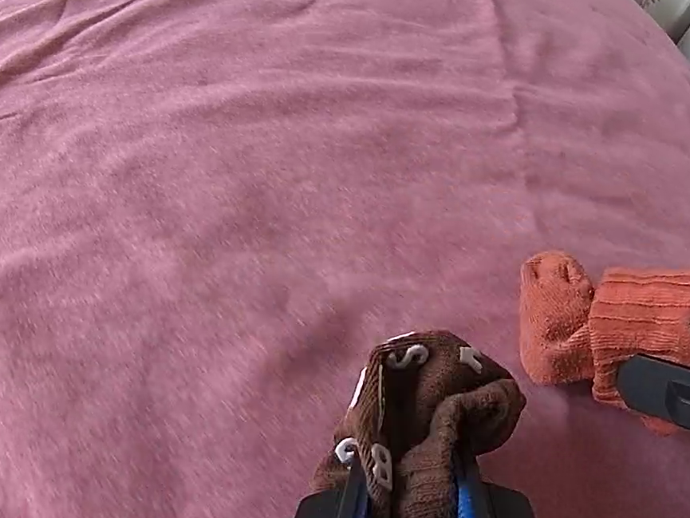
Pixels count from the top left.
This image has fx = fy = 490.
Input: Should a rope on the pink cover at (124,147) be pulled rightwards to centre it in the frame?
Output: yes
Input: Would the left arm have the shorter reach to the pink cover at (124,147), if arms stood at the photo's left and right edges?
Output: yes
